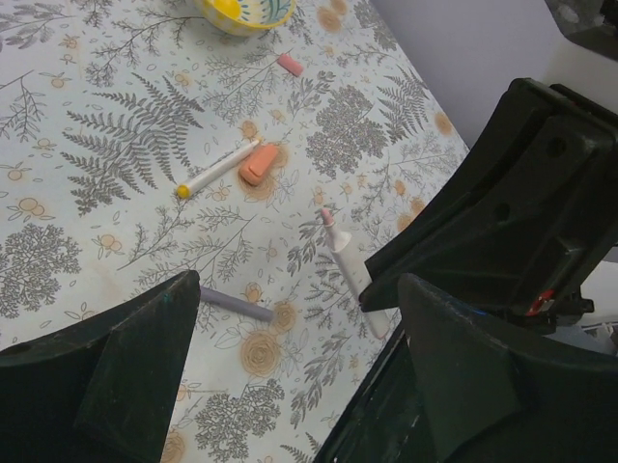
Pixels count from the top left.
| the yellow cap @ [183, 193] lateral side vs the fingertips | left |
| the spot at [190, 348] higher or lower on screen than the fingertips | lower |
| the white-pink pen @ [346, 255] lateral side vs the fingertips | right |
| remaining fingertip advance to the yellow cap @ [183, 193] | 16.2 cm |
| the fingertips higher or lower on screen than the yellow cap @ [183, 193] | lower |
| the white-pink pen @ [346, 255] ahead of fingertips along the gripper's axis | 2.2 cm |
